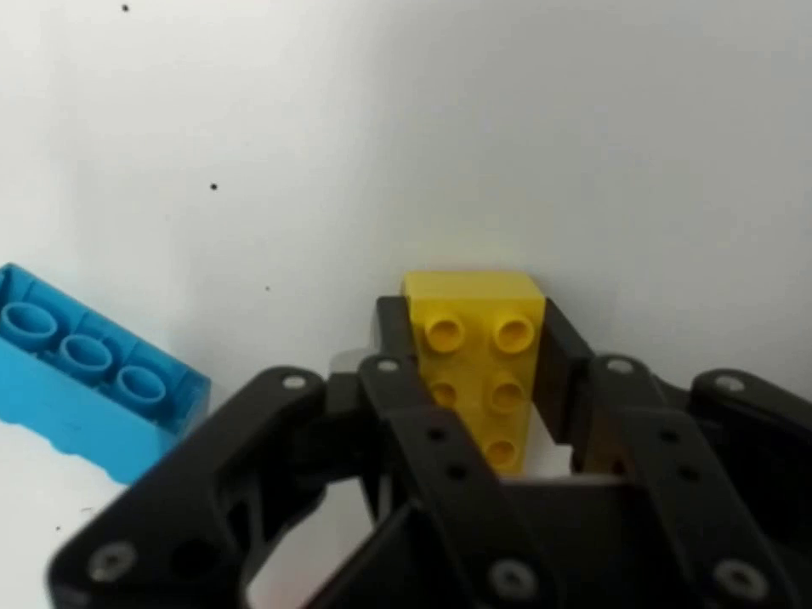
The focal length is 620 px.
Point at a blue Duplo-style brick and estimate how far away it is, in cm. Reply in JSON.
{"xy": [43, 401], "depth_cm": 15.1}
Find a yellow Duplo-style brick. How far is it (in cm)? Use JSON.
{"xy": [474, 290], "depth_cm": 15.4}
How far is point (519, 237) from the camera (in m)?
0.16
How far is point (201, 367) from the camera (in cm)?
18.2
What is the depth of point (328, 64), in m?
0.15
